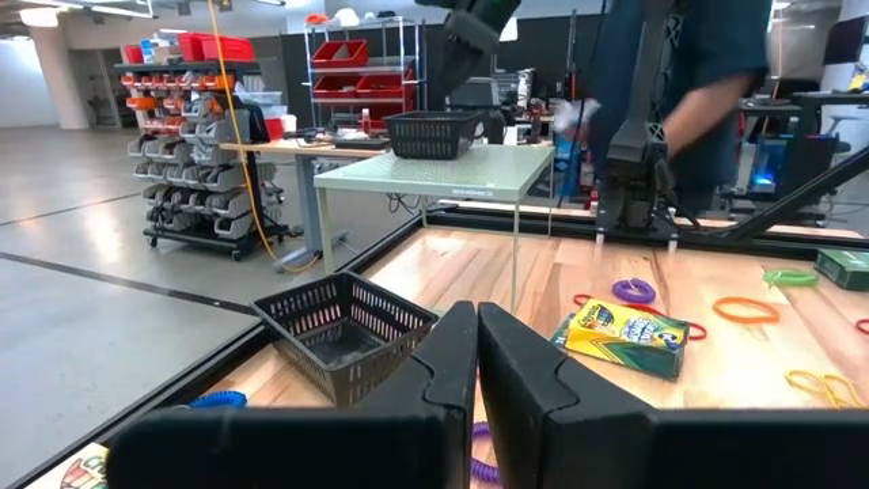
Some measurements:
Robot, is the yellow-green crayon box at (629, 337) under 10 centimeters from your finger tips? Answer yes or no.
No
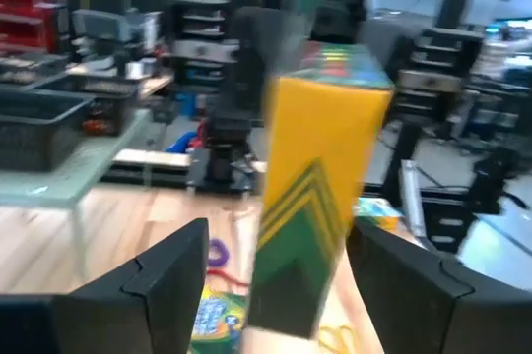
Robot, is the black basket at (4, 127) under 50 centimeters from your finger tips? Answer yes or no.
Yes
